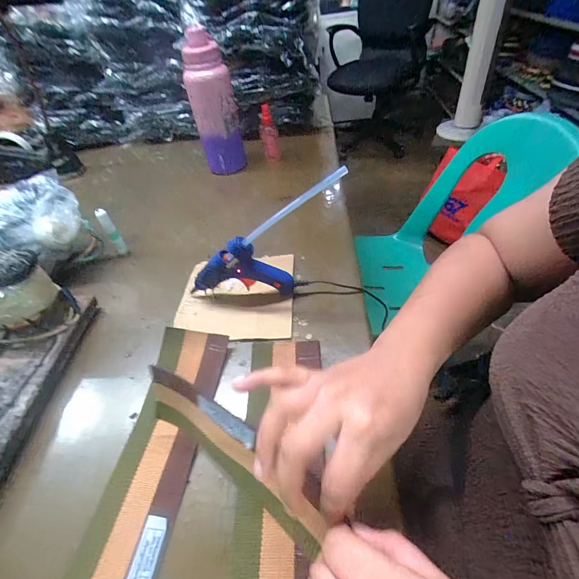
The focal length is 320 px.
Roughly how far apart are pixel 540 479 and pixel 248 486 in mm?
220

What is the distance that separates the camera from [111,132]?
90.4 cm

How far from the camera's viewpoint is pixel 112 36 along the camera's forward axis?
73.2 cm

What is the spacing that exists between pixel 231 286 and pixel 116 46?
2.276ft

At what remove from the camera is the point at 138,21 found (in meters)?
0.705

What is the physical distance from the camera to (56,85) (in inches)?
32.51

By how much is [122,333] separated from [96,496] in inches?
7.81

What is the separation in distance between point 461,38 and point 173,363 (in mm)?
2703

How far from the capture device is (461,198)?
1.319 m

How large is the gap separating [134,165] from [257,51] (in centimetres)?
49.6

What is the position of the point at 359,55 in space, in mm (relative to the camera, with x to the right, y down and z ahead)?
(461, -1541, 2133)

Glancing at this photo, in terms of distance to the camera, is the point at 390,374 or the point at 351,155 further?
the point at 351,155

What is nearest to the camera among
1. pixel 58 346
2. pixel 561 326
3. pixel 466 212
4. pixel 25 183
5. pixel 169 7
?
pixel 561 326

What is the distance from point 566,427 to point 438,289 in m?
0.148

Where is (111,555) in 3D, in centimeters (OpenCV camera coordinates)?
(-14.8, 22.1, 26.9)

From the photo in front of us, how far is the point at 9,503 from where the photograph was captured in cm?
29.5

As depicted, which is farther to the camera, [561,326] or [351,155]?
[351,155]

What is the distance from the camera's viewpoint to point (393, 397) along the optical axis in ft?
0.664

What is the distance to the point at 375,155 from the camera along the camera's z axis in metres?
2.409

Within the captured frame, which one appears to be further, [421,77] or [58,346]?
[421,77]

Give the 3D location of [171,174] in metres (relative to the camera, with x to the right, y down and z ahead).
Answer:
(-0.353, -0.343, 0.965)

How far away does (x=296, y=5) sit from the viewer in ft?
2.195

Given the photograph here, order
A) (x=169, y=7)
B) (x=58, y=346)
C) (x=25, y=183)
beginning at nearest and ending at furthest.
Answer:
(x=58, y=346) < (x=25, y=183) < (x=169, y=7)
